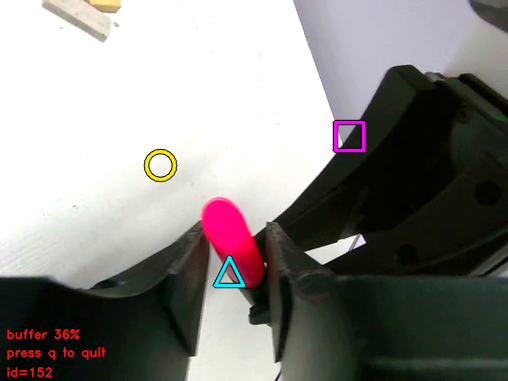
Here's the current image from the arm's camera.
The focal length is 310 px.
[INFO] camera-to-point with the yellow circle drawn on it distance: 33.4 centimeters.
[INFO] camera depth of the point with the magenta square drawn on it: 14.2 centimeters.
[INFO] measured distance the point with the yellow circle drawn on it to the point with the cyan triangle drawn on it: 23.4 centimeters.
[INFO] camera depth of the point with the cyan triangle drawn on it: 12.5 centimeters.
